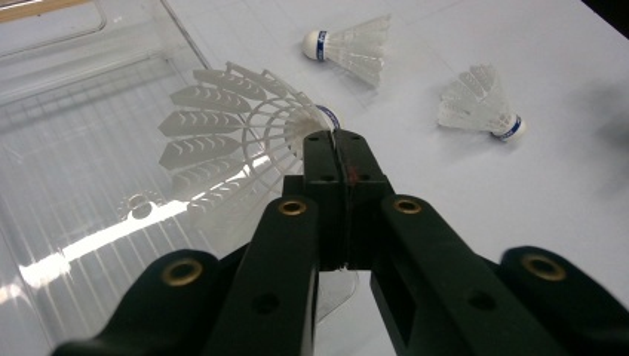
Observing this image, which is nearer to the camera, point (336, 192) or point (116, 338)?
point (116, 338)

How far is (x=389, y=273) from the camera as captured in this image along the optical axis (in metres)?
0.080

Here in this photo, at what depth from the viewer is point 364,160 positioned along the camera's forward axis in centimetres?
10.1

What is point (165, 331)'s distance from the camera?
0.161ft

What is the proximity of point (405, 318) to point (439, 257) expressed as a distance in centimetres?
2.0

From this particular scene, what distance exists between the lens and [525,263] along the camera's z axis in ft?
0.206

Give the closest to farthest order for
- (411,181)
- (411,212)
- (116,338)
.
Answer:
(116,338)
(411,212)
(411,181)

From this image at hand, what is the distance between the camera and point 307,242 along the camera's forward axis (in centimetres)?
6.8

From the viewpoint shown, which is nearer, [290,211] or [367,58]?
[290,211]

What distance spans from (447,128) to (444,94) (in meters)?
0.048

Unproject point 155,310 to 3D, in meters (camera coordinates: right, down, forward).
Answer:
(-0.026, 0.022, 0.053)

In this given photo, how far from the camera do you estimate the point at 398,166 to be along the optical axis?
0.351m

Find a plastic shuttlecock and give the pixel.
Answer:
(238, 137)

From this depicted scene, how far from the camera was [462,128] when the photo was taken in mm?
383

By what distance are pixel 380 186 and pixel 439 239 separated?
0.024 meters

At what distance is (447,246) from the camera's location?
66 millimetres

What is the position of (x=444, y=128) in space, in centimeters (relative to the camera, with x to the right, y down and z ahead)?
(15.2, -5.9, 37.9)
